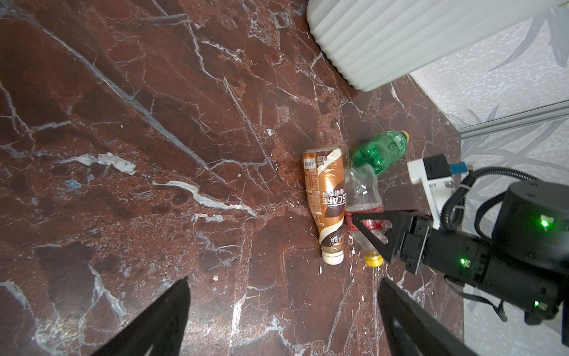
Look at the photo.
Am I, at my fingertips, closer than 200 mm to the green bottle at (380, 152)?
No
